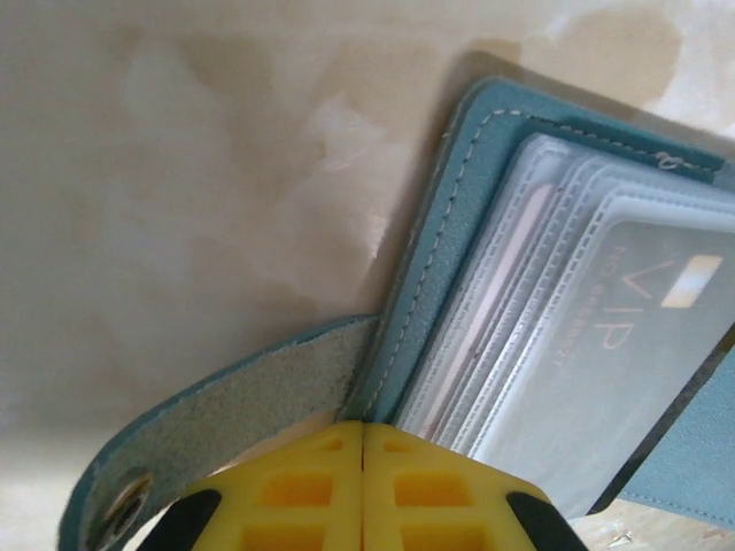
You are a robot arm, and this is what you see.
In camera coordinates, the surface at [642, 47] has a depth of 7.0 centimetres.
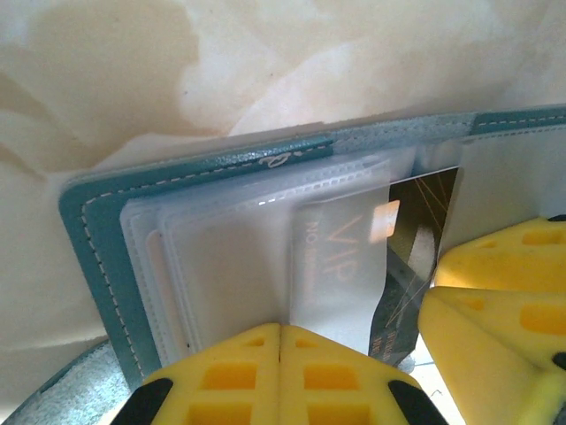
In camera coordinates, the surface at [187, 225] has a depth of 6.9 centimetres.
